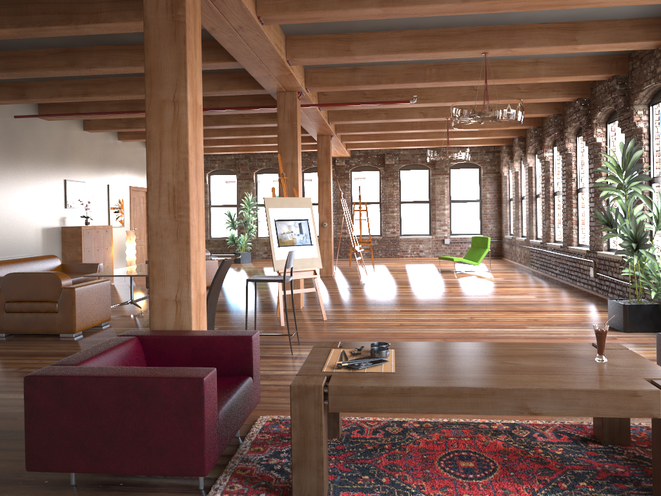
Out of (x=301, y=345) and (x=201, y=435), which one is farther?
(x=301, y=345)

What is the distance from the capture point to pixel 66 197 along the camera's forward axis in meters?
10.8

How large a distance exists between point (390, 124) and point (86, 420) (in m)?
10.4

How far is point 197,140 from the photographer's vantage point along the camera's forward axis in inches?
152

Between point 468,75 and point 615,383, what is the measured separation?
19.6ft

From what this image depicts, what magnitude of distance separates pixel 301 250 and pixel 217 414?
4536 mm

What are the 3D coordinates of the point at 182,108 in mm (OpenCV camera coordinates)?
(-956, -727, 3690)

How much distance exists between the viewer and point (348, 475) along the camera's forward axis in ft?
9.28

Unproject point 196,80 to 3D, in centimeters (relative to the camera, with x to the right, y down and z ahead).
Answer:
(-90, -95, 385)

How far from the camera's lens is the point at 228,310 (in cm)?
808

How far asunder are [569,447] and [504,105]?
12.8 ft

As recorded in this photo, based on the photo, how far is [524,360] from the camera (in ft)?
9.56

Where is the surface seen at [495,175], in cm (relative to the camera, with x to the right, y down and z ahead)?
(484, -134, 1680)

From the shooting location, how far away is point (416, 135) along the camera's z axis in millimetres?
13687

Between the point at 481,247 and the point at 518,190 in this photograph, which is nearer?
the point at 481,247

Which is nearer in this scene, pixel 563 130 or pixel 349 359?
pixel 349 359

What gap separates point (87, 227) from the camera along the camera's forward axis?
426 inches

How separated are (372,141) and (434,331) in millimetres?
8110

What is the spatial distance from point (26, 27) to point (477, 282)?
27.9 feet

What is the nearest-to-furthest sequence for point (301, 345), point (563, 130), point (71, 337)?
point (301, 345), point (71, 337), point (563, 130)

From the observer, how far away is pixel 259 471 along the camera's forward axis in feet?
9.47

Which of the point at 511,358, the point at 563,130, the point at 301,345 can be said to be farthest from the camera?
the point at 563,130

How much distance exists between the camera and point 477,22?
6.24 m
